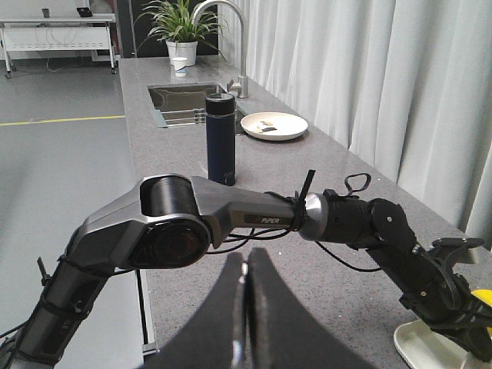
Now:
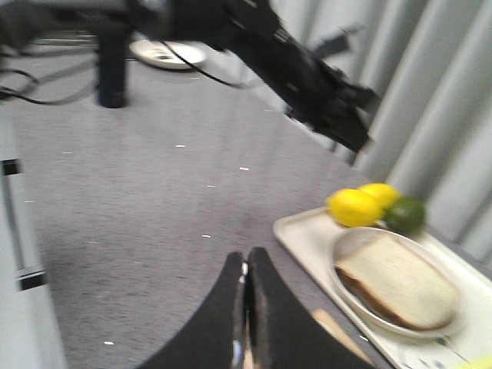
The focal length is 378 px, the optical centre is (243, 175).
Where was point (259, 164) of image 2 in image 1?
hidden
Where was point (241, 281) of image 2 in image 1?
on the gripper
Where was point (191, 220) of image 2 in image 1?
hidden
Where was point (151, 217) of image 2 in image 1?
hidden
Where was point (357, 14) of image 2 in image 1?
[478, 80]
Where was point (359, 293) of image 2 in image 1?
out of view
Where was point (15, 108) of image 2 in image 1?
hidden
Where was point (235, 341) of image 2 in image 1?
on the gripper
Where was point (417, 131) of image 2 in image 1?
out of view
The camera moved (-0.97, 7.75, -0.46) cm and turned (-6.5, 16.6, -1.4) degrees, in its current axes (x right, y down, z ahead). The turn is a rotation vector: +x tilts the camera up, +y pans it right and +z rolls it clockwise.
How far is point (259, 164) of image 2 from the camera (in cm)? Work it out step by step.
In image 1: hidden, so can't triangulate
Depth by eye ≈ 78.9 cm
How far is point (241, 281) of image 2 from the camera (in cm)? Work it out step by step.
In image 1: it moves with the camera, so can't triangulate
Depth by eye ≈ 9.2 cm
